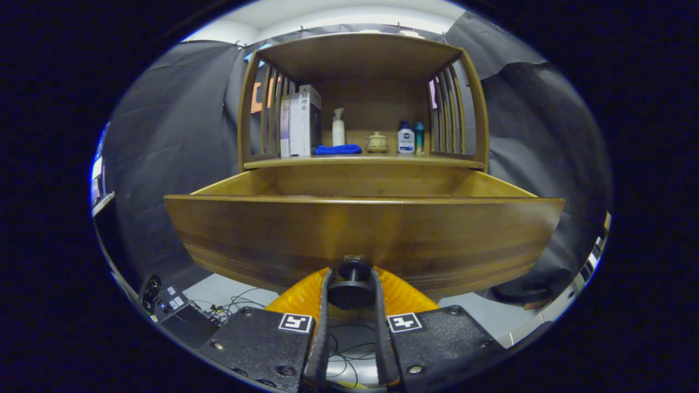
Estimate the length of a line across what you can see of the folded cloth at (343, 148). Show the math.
Physical span: about 14.3 cm
Opposite edges: (314, 150), (361, 148)
Span in the image = sqrt((361 - 314)^2 + (150 - 148)^2) = 47 px
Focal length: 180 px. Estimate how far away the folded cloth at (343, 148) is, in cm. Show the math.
Depth = focal length * physical span / span in the image = 180 * 14.3 / 47 = 54.8 cm
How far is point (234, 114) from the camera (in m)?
0.832
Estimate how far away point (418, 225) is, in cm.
12.8
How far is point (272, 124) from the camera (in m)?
0.450
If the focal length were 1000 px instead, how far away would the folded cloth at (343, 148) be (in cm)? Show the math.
Depth = focal length * physical span / span in the image = 1000 * 14.3 / 47 = 304.3 cm
